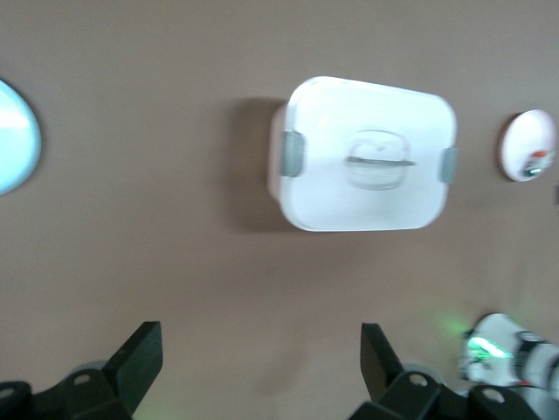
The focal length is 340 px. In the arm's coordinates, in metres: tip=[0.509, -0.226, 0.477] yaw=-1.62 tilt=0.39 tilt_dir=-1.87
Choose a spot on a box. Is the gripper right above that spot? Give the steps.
Box: pixel (362, 153)
Where the gripper would land: (177, 206)
Gap right in the picture ≈ 0.281 m
Gap up in the picture ≈ 0.085 m
Picture right, in the arm's axes = (cos(yaw), sin(yaw)) = (cos(-1.62), sin(-1.62)) = (-0.049, -0.999)
Picture up, in the arm's axes = (-sin(yaw), cos(yaw)) = (0.999, -0.049)
Move = gap right * picture right + gap up * picture up = 0.281 * (-0.049, -0.999) + 0.085 * (0.999, -0.049) = (0.071, -0.285) m
New position = tip + move = (0.509, -0.226) + (0.071, -0.285) = (0.580, -0.511) m
Distance to move = sqrt(0.071^2 + (-0.285)^2) = 0.294 m
Lined up (within 0.02 m)? 0.294 >= 0.02, so no
